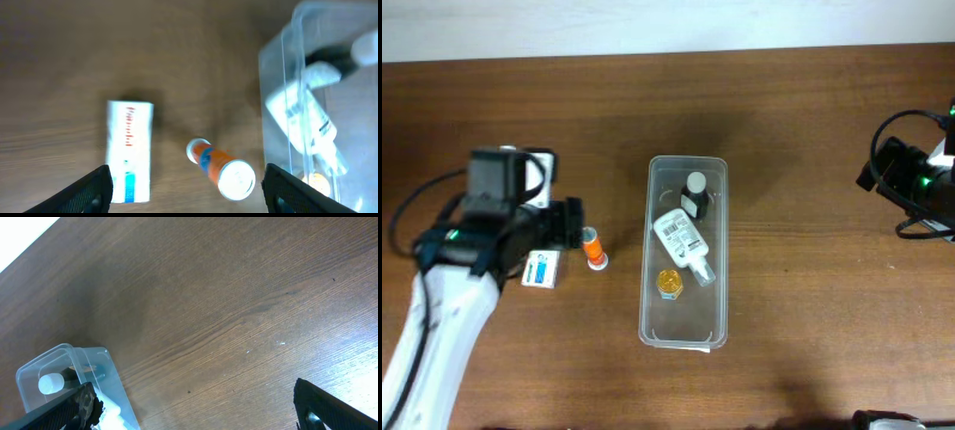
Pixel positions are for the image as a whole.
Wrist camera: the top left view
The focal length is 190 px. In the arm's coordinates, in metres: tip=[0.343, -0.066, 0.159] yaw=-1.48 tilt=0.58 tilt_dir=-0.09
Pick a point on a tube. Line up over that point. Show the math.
Tube: pixel (221, 168)
Going straight down, the gripper lands at: (174, 145)
Error right in the image ≈ 0.030 m
Error up in the image ≈ -0.006 m
Image right, in the arm's axes = (cos(yaw), sin(yaw)) = (cos(-1.48), sin(-1.48)) = (0.091, -0.996)
Image up, in the arm's axes = (-sin(yaw), cos(yaw)) = (0.996, 0.091)
Move = error right * image right + error up * image up = 0.030 * (0.091, -0.996) + (-0.006) * (0.996, 0.091) = (-0.003, -0.030) m
Target = tip + move = (0.343, -0.066) + (-0.003, -0.030) = (0.340, -0.096) m
Distance to move = sqrt((-0.003)^2 + (-0.030)^2) = 0.030 m
Lined up already (within 0.02 m)? 0.030 >= 0.02, so no
